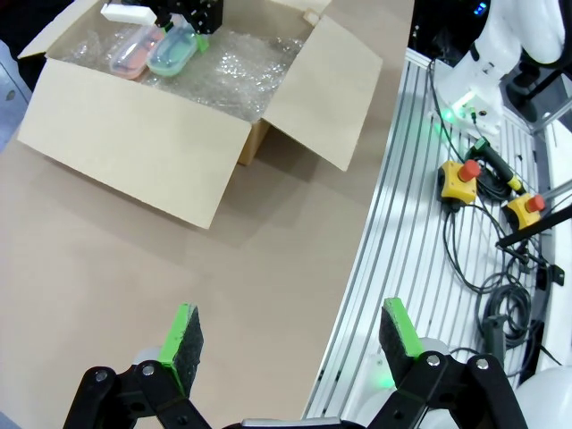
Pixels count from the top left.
How far from the camera would you say the spot at pixel (428, 298) is? Reply in plain English.
Approximately 0.583 m.
Estimate depth: the spot at pixel (344, 381). Reply in plain English.
Maybe 0.507 m.
Report the depth value at the spot at pixel (36, 137). Reply in plain English.
I'd estimate 0.343 m.
At what distance from the camera does the spot at pixel (360, 86) appear? Reply in plain English.
About 0.421 m from the camera.
What depth would a depth sensor at the camera report for the spot at pixel (238, 267)? Reply in plain English.
Estimated at 0.396 m.
How distant is the spot at pixel (36, 137) from the spot at pixel (165, 17)? Reply in plain English.
Close to 0.255 m.
What's the length of the vector from the spot at pixel (344, 381) to the spot at pixel (360, 86)? Reply in plain English.
Best guess: 0.474 m.
Compute the depth of the spot at pixel (165, 17) in camera coordinates. Reply in plain English.
I'd say 0.394 m.
